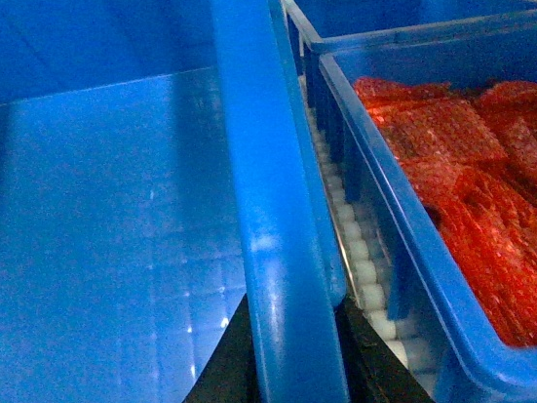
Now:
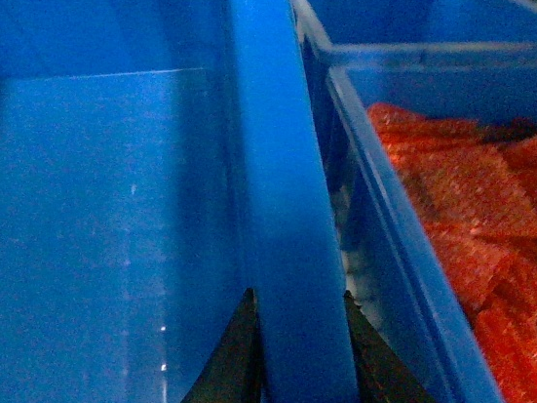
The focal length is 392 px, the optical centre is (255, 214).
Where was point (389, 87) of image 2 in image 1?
[372, 65]
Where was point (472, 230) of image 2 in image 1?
[444, 160]
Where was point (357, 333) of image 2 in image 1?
on the gripper
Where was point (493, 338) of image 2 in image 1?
[451, 218]
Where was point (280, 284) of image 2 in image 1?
moved
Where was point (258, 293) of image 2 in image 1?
on the gripper
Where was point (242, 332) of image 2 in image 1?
on the gripper
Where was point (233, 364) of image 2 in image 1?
on the gripper
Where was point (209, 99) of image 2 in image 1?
hidden
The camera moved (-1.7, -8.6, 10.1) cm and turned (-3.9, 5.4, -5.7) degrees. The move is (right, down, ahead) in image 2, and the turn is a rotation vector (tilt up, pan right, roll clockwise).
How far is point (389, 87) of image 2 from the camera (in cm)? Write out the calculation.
Same point in image 1: (372, 65)
Lens distortion: small
Without the rotation = (372, 65) rotated by (3.9, -5.4, 5.7) degrees = (351, 49)
Parallax in x = 351 - 389 = -38 px
Pixels from centre = 351 - 255 = 96 px
Depth = (focal length · move right - pixels from centre · move ahead) / parallax = (392 · (-1.7) - 96 · 10.1) / (-38) = (-666.4 - 969.6) / (-38) = -1636 / (-38) = 43.1 cm
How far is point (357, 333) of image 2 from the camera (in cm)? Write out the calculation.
Same point in image 1: it moves with the camera, so can't triangulate
Depth ≈ 7.7 cm
